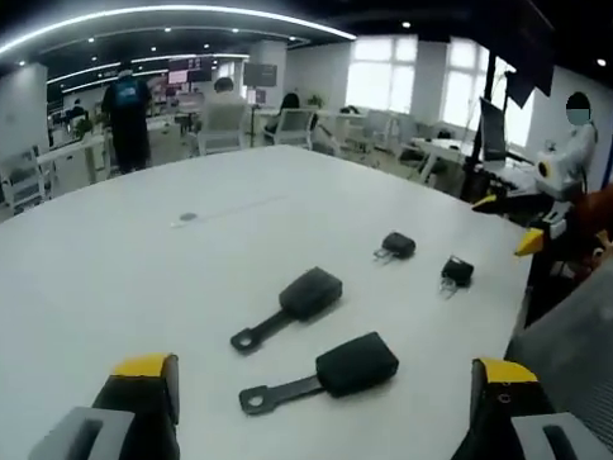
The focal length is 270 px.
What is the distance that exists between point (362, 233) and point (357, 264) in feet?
0.344

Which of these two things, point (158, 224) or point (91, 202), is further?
point (91, 202)

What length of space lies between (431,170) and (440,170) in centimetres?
9.7

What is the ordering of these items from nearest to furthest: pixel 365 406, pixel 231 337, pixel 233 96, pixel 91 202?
pixel 365 406, pixel 231 337, pixel 91 202, pixel 233 96

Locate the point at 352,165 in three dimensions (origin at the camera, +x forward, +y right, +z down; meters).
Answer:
(0.978, 0.173, -0.243)

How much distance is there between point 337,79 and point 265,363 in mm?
5889

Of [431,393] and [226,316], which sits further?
[226,316]

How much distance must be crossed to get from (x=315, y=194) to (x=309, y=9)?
17.156 ft

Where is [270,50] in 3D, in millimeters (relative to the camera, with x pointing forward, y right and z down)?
(5156, -884, -4151)

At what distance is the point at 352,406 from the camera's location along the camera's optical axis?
0.208 metres

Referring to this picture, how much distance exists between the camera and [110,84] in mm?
1798

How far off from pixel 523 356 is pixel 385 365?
0.212 metres

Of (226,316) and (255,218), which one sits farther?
(255,218)

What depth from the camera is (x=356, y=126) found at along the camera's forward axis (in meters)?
4.200

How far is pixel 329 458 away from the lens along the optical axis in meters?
0.161

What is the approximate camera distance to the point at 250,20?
13.162 ft

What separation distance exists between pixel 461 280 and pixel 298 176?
562mm

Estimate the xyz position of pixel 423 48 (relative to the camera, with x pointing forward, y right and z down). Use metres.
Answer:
(3.601, 2.018, -3.211)

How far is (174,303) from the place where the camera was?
1.017ft

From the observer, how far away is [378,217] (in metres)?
0.578

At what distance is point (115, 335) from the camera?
0.245m

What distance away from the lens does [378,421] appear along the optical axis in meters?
0.192

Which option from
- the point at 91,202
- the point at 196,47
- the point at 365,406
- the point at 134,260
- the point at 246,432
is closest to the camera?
the point at 246,432
